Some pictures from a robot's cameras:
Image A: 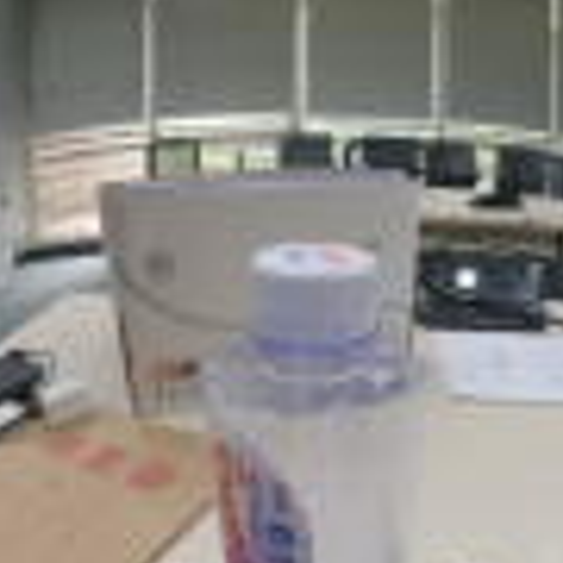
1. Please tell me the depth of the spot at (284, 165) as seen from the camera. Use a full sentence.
The spot at (284, 165) sits 4.98m from the camera.
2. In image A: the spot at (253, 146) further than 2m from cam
Yes
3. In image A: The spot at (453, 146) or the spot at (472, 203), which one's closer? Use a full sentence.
Between the spot at (453, 146) and the spot at (472, 203), the nearer to the camera turns out to be the spot at (472, 203).
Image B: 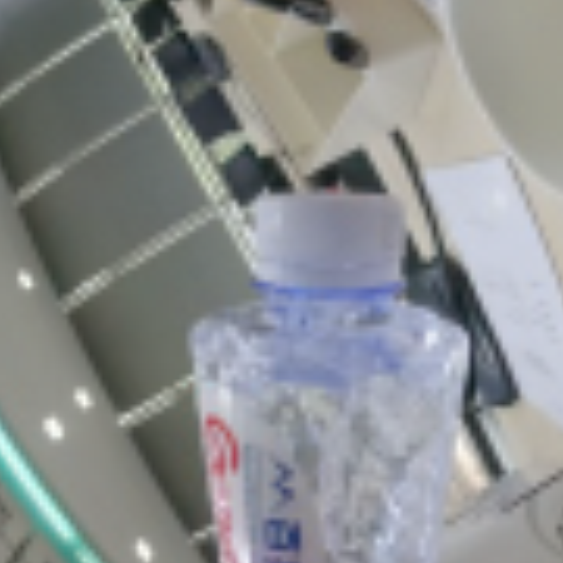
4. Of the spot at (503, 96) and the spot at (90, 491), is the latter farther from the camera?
Yes
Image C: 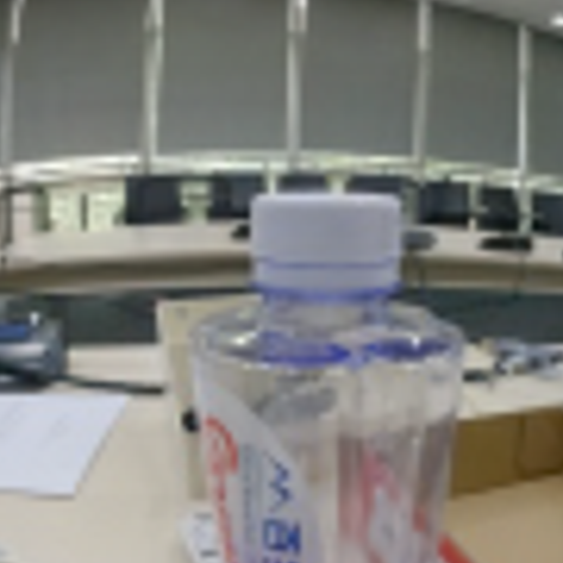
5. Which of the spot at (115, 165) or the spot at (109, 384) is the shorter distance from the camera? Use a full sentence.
For the spot at (115, 165) versus the spot at (109, 384), closer to the camera is the spot at (109, 384).
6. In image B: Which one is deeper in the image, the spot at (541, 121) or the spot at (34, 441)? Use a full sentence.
Given the spot at (34, 441) and the spot at (541, 121), the farther one from the lens is the spot at (34, 441).
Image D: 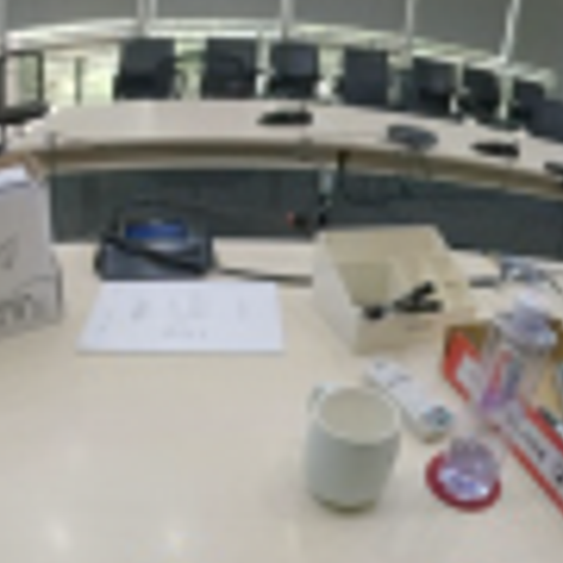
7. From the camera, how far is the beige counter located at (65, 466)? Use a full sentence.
The distance from the camera to the beige counter located at (65, 466) is 0.54m.
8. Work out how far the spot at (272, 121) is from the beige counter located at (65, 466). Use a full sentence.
The direct distance between the spot at (272, 121) and the beige counter located at (65, 466) works out to 1.89m.
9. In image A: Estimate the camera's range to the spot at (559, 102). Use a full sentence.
The estimated depth of the spot at (559, 102) from the camera is 5.30m.
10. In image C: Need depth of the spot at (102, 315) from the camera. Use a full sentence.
Measured from the camera, the spot at (102, 315) is 2.28m away.
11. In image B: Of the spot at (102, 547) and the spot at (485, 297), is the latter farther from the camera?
No
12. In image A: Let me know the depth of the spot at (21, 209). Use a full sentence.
In camera coordinates, the spot at (21, 209) has a depth of 4.76m.
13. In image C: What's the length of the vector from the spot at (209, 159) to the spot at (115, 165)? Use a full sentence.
Measured in 3D, the distance from the spot at (209, 159) to the spot at (115, 165) is 0.91m.
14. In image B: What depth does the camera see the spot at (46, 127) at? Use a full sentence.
The camera is separated from the spot at (46, 127) by 5.68m.
